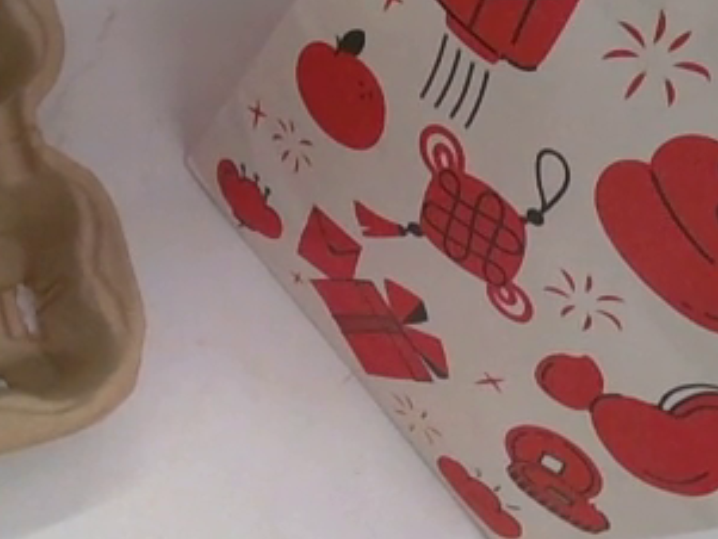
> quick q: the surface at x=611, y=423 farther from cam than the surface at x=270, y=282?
no
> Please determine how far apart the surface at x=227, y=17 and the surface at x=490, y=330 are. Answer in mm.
197 millimetres
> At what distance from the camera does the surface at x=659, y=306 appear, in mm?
264 millimetres
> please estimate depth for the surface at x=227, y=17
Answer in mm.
418 millimetres
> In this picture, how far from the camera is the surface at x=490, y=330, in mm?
315 millimetres
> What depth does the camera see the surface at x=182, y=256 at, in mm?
369 millimetres
